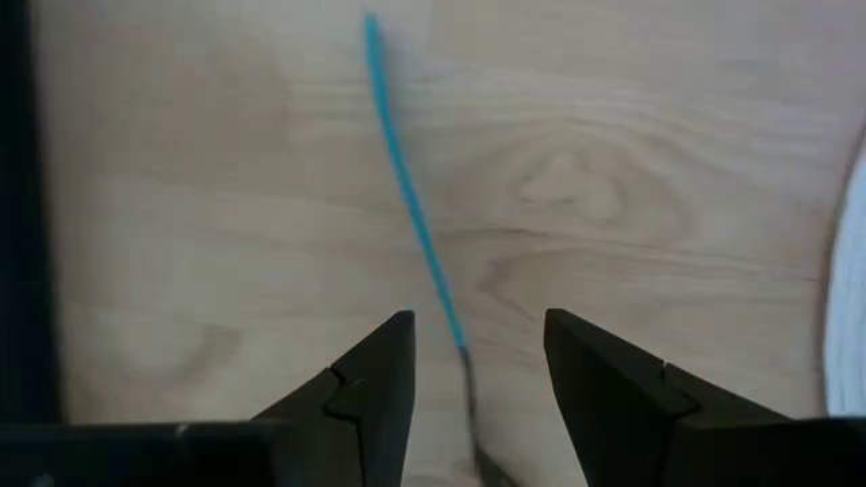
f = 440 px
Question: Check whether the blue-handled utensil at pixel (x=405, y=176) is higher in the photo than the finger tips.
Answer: Yes.

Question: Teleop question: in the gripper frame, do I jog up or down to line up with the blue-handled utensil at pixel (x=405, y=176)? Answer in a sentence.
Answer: In the tool frame, pointing straight at the blue-handled utensil at pixel (x=405, y=176) requires the gripper to move up.

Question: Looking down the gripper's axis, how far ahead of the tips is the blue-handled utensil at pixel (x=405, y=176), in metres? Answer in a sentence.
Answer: The approach depth from the fingertips to the blue-handled utensil at pixel (x=405, y=176) is about 0.036 metres.

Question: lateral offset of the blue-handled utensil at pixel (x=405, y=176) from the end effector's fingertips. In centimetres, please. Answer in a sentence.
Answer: The lateral shift required before the jaws line up with the blue-handled utensil at pixel (x=405, y=176) is 2.0 centimetres left.

